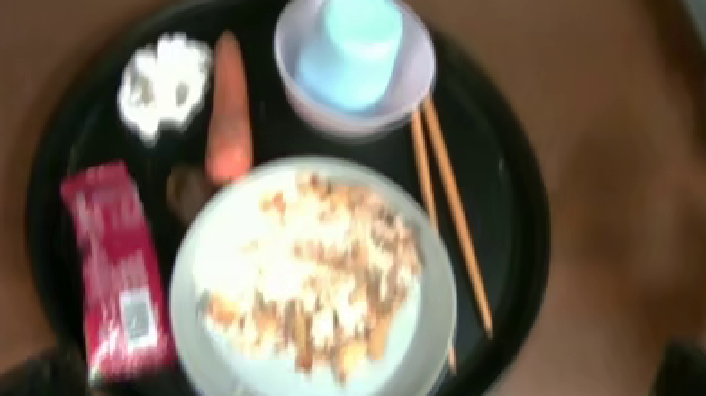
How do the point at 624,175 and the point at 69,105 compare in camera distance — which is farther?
the point at 624,175

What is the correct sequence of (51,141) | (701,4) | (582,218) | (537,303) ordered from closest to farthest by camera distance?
(51,141)
(537,303)
(582,218)
(701,4)

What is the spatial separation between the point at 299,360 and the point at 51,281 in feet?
0.52

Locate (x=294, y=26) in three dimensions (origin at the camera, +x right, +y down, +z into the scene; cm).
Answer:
(-4.3, -12.6, 42.5)

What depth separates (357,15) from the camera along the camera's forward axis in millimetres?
389

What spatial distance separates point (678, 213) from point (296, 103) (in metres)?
0.34

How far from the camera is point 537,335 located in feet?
1.42

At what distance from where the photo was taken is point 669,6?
23.55 inches

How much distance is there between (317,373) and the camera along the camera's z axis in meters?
0.38

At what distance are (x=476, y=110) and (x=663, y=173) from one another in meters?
0.18

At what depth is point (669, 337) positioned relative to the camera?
18.00 inches

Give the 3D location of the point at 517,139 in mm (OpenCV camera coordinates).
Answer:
(135, -48, 472)

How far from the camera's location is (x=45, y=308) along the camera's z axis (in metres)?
0.35

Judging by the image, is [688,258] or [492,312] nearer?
[492,312]

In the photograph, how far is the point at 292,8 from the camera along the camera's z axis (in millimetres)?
427

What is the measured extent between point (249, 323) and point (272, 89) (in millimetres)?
180

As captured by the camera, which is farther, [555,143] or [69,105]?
[555,143]

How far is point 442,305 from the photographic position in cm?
40.9

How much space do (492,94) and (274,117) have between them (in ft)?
0.60

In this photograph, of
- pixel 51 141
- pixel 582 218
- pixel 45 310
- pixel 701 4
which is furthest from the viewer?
pixel 701 4

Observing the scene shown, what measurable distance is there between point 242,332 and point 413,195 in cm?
16.0

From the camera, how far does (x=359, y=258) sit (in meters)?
0.40

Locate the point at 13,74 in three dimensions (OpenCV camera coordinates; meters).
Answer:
(-0.239, -0.087, 0.415)
